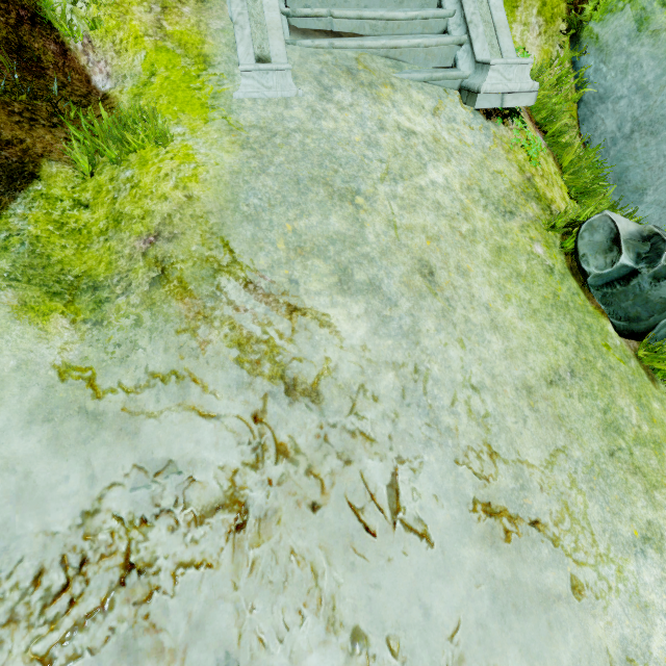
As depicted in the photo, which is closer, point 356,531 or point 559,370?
point 356,531

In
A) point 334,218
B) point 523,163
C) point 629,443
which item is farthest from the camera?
point 523,163

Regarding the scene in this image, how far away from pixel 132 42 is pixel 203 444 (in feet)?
12.6

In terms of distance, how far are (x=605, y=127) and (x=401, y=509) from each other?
6.08m

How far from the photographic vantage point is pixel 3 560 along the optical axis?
1.89 m

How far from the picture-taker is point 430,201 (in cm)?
314

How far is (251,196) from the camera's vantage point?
8.79 feet

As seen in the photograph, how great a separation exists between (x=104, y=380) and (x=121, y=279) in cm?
71

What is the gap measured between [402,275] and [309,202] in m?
0.98

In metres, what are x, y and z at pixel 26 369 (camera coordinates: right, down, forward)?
(-1.97, 0.24, 2.14)

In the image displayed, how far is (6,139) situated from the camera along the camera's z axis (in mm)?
2539

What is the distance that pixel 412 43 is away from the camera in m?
3.72

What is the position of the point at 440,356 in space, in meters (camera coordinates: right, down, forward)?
(0.85, 0.18, 2.62)

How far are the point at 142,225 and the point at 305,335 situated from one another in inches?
58.2

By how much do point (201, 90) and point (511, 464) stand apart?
4.23 metres

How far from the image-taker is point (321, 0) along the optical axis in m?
3.84

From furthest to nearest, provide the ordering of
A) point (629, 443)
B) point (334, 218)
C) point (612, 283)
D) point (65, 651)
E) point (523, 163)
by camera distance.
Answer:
1. point (523, 163)
2. point (612, 283)
3. point (629, 443)
4. point (334, 218)
5. point (65, 651)

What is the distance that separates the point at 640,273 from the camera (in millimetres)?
3051

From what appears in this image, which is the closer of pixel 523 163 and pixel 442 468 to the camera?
pixel 442 468

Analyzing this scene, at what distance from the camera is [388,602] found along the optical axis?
6.69ft

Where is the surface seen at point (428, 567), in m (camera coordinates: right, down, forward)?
(0.61, 1.50, 2.12)

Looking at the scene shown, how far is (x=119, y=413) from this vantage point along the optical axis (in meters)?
2.17

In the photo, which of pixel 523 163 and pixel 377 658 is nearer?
pixel 377 658
